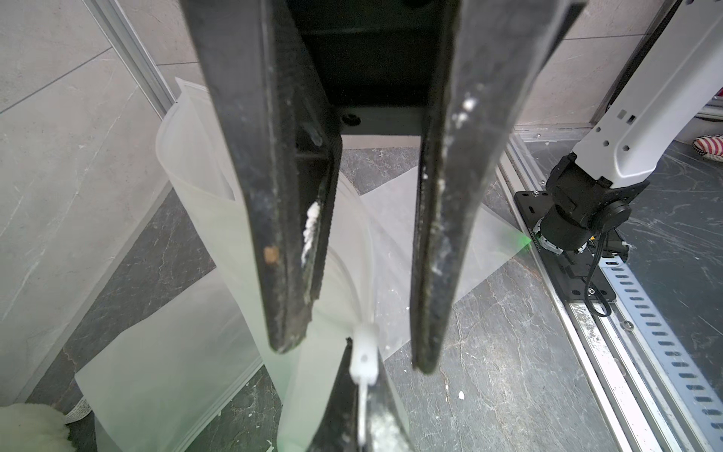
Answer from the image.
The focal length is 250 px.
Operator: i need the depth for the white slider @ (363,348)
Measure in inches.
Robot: 3.5 inches from the camera.
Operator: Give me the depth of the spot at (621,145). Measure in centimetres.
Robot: It's about 25.7 centimetres away.
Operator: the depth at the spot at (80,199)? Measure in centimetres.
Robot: Looks like 42.4 centimetres.
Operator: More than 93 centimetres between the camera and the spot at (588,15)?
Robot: no
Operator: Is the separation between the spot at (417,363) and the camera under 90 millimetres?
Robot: yes
